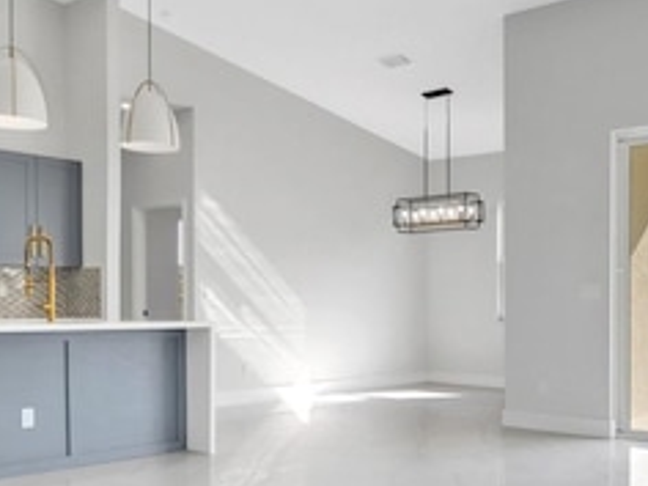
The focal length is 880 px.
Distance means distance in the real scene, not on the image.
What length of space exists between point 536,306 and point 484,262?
4.38 meters

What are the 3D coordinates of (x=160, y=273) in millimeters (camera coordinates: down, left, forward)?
(383, 1775, 10284)

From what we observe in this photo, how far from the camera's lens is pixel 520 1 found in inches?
275

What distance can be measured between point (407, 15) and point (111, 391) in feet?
12.7

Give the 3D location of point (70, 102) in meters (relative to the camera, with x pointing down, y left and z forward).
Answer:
(-1.21, 2.23, 8.64)

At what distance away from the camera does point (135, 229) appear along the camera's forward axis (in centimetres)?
1009

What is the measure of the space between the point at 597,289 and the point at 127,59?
5.01 meters

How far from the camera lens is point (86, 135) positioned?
334 inches

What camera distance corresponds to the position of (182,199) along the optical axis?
30.9ft

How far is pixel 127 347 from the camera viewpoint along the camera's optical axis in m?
6.15

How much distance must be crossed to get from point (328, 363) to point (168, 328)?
4.37 m

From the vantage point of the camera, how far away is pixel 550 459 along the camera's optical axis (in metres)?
5.51

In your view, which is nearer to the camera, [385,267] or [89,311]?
[89,311]

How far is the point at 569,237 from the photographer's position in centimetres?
670

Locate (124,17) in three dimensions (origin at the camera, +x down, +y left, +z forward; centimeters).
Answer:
(-203, 177, 886)

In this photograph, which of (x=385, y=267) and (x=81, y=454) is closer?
(x=81, y=454)

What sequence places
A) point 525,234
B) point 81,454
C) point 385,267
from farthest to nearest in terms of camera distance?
point 385,267 → point 525,234 → point 81,454

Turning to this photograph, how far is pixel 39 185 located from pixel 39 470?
3.43 m

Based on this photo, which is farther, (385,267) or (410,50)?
(385,267)

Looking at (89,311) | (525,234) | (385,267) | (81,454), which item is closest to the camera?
(81,454)

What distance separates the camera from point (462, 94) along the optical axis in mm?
9381

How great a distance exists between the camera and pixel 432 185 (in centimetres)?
1185

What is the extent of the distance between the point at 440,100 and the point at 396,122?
3.49 feet
